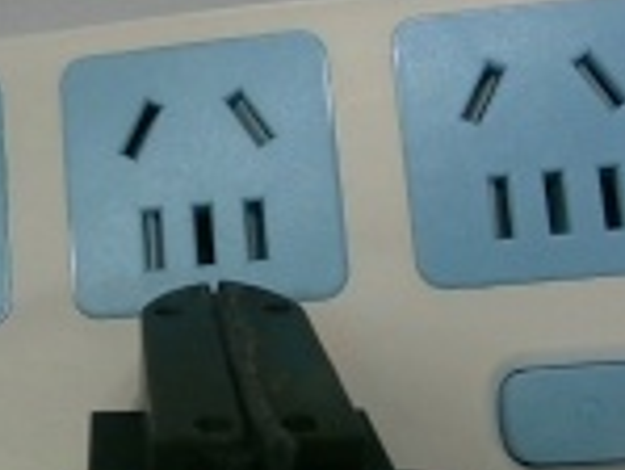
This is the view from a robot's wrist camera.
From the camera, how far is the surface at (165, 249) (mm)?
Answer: 113mm.
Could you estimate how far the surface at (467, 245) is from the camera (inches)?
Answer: 4.5in.
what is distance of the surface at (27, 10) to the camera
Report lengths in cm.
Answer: 15.1cm.
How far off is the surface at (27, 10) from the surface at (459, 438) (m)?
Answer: 0.098m.
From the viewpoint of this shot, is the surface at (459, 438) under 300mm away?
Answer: Yes.
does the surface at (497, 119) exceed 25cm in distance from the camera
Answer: No.
